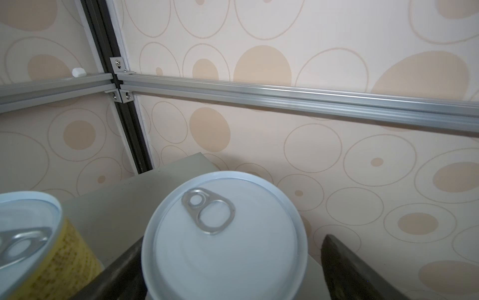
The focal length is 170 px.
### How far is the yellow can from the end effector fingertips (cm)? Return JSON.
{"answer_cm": 8.3}

